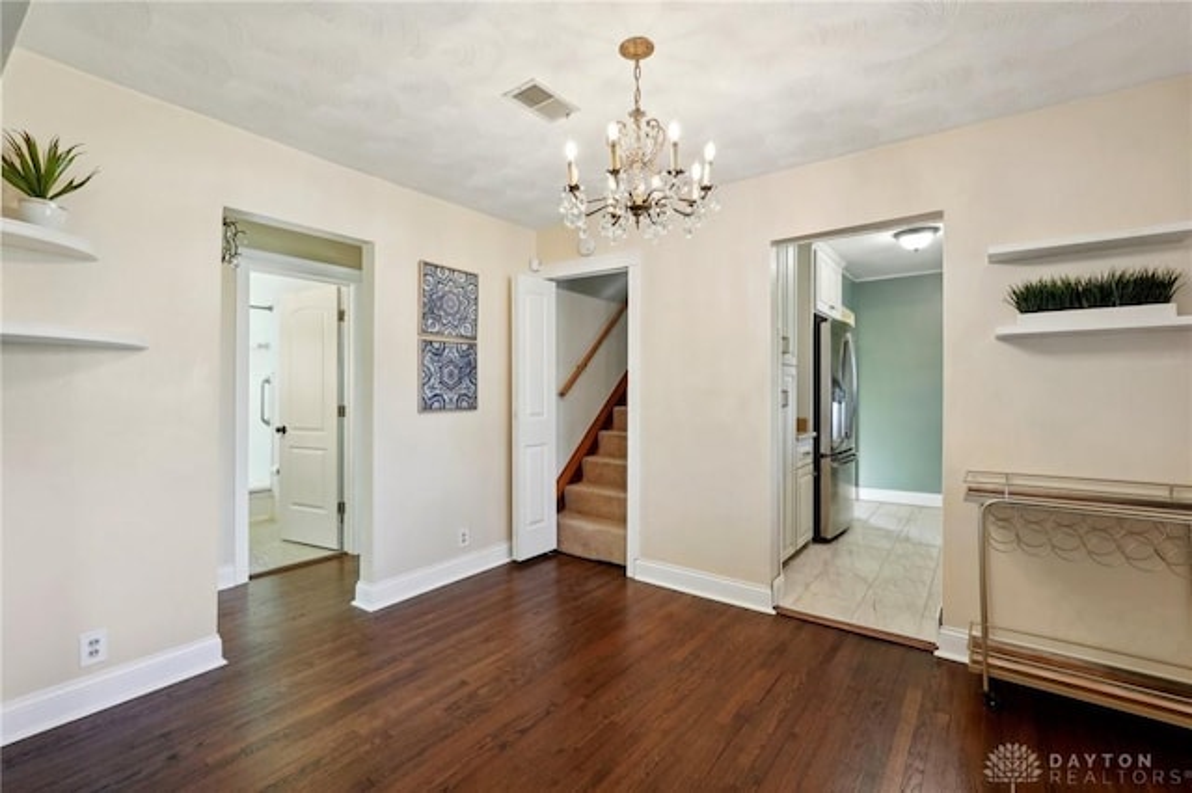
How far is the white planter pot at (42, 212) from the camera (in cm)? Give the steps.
Opposite edges: (17, 208), (67, 216)
Physical span ≈ 17.8 cm
Apparent span = √((67 - 17)² + (216 - 208)²) = 51 px
Focal length ≈ 540 px
Distance from the camera = focal length × physical span / apparent span = 540 × 17.8 / 51 = 188.5 cm
